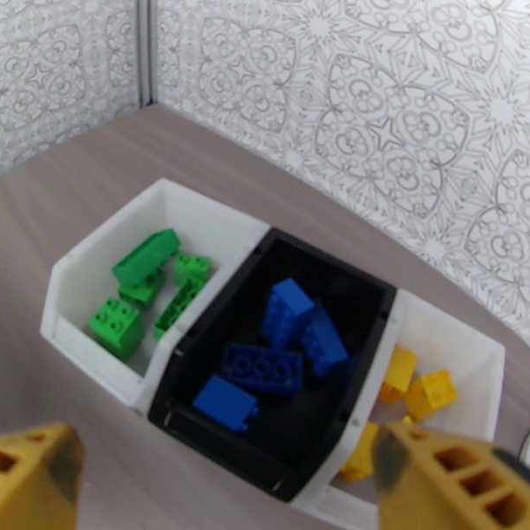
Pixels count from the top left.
The forward distance from the fingertips along the gripper's pointing direction to the black bin at column 182, row 417 is 103 mm.
Taken left-right from the claw, the black bin at column 182, row 417 is located 36 mm to the left.
